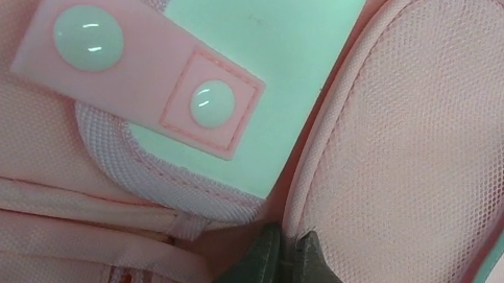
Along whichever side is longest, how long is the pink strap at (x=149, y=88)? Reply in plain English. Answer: A ruler laid along the pink strap at (x=149, y=88) would read about 5.3 centimeters.
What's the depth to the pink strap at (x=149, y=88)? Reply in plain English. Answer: Seen from the camera, the pink strap at (x=149, y=88) lies at a depth of 9.4 centimeters.
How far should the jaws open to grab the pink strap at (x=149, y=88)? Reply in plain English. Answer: A grasp on the pink strap at (x=149, y=88) requires a jaw opening of about 2.5 centimeters.
